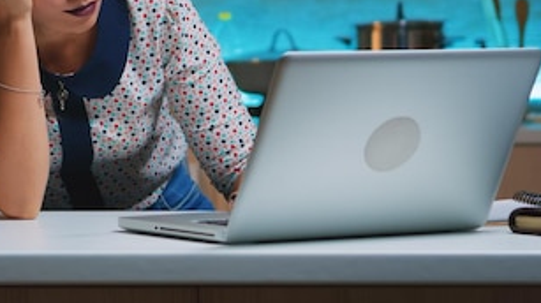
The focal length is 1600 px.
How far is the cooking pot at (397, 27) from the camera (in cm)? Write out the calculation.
Edge pixels: (355, 26), (443, 25)
True size ~ 24.4 cm
Apparent size = sqrt((443 - 355)**2 + (26 - 25)**2) = 88 px
Distance from the camera = focal length * true size / apparent size = 1600 * 24.4 / 88 = 443.6 cm
